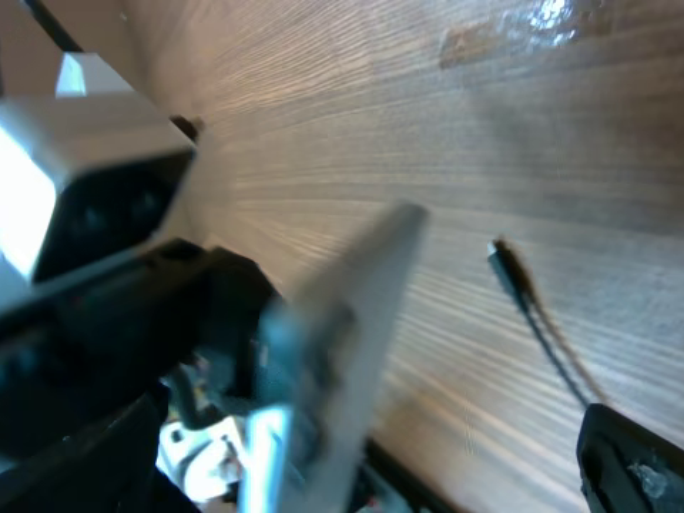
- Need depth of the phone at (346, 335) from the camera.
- 10.0 cm
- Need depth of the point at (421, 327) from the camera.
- 33.3 cm
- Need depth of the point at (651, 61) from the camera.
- 15.2 cm
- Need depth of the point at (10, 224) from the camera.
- 10.6 cm
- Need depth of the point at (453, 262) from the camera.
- 27.7 cm
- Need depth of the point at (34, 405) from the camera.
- 11.2 cm
